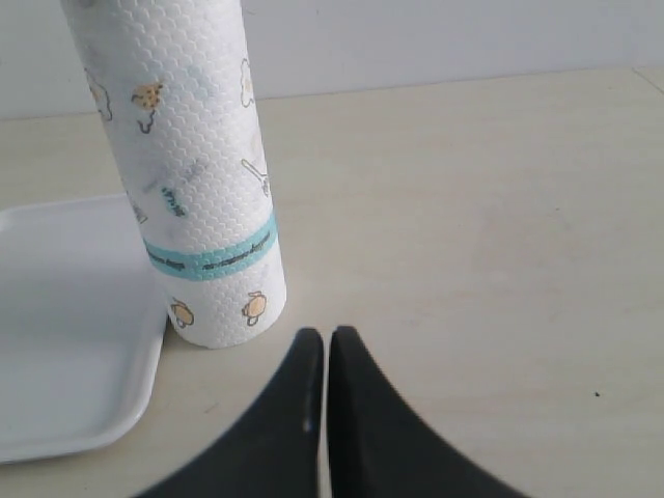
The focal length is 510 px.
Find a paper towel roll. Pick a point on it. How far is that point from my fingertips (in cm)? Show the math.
Where the fingertips would meet: at (328, 362), depth ≈ 12.0 cm
Paper towel roll: at (192, 175), depth ≈ 26.3 cm
Forward = object depth - fingertip depth = 26.3 - 12.0 = 14.3 cm
Right of the fingertips ≈ -7.0 cm
Down from the fingertips ≈ -5.8 cm
Distance = √(forward² + right² + down²) = √(14.3² + (-7.0)² + (-5.8)²) = 16.9 cm
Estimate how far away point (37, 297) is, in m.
0.398
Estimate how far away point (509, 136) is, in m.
0.527
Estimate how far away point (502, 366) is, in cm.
30.6
